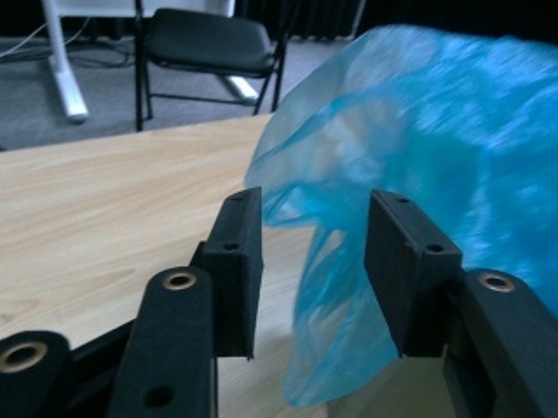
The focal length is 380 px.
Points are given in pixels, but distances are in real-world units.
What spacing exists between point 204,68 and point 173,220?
82.0cm

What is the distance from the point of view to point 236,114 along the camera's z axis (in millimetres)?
1701

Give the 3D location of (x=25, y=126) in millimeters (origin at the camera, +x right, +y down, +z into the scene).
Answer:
(-916, -299, 1363)

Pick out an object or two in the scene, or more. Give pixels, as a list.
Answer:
- bag (330, 262)

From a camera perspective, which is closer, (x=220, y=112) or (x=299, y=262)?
(x=299, y=262)

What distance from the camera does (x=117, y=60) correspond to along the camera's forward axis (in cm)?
181.5

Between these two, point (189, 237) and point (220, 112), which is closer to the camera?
point (189, 237)

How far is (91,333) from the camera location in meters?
0.278

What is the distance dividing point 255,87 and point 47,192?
5.124 ft

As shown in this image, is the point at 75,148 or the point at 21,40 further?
the point at 21,40

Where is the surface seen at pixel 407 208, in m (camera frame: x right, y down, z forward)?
(0.032, 0.000, 0.093)

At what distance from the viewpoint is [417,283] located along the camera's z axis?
74 mm

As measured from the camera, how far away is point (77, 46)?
183.7 cm

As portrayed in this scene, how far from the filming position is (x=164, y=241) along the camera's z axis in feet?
1.155

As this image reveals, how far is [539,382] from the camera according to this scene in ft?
0.155

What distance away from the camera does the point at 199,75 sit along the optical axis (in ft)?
6.137

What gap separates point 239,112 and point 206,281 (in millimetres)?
1716

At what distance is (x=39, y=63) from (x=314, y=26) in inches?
63.27
